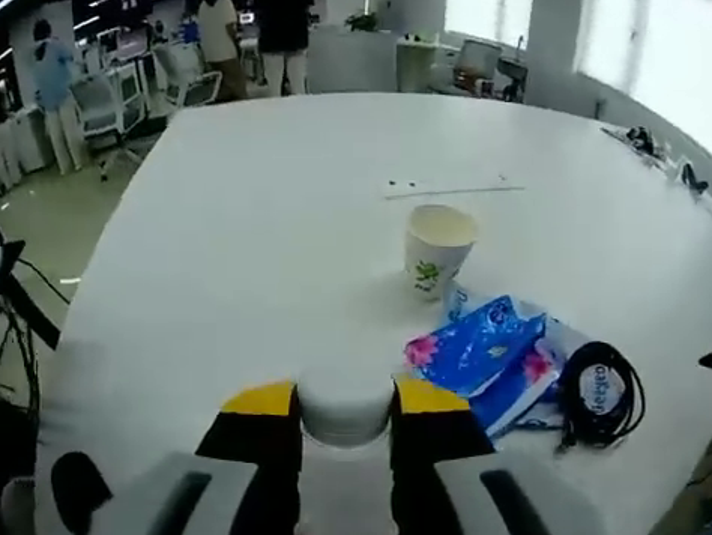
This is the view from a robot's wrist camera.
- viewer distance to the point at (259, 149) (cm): 58.0
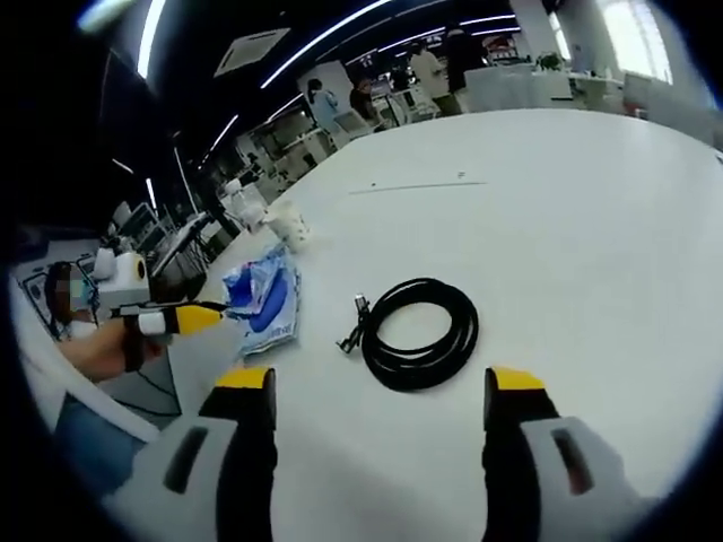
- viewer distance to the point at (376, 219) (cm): 39.3
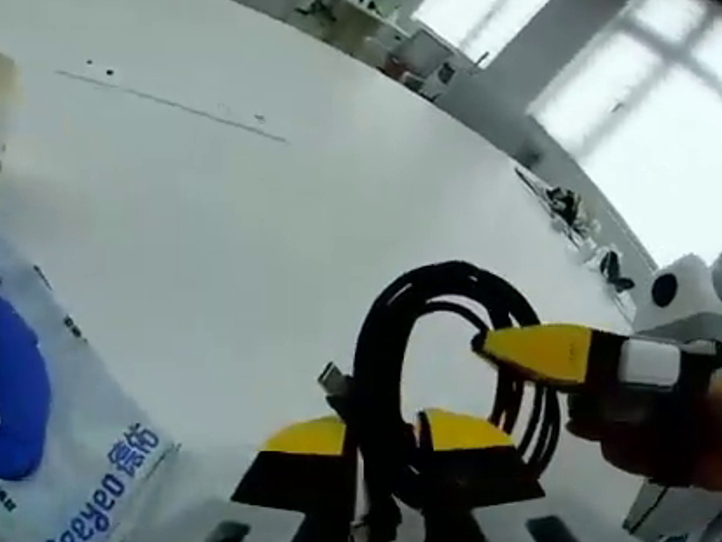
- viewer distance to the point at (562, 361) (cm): 14.1
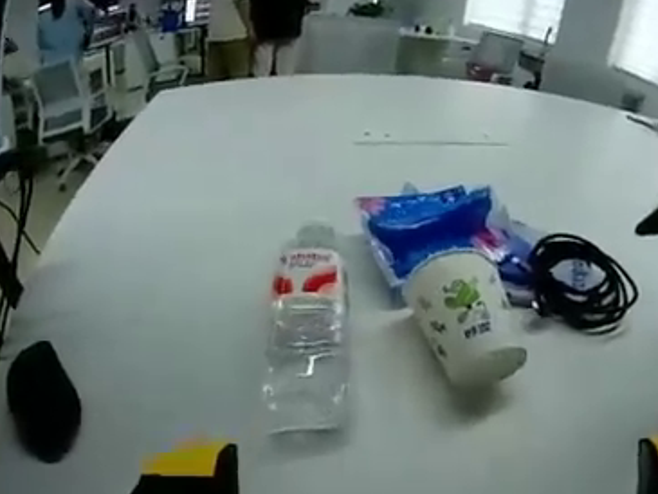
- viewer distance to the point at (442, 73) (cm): 299.2
